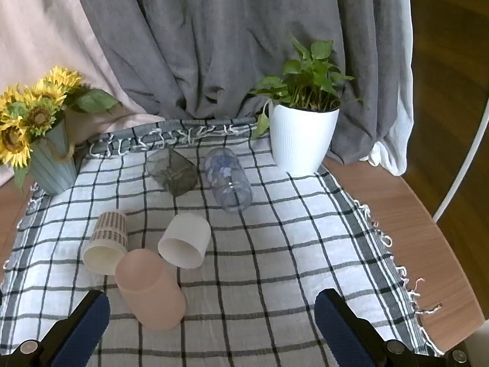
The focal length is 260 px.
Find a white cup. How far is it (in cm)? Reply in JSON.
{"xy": [185, 241], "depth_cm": 35.5}
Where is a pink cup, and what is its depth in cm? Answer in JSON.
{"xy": [147, 285], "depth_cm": 26.6}
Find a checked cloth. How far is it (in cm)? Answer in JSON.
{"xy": [246, 358], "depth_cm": 29.8}
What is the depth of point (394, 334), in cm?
28.3
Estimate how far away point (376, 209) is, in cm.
45.6
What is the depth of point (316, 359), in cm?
28.4
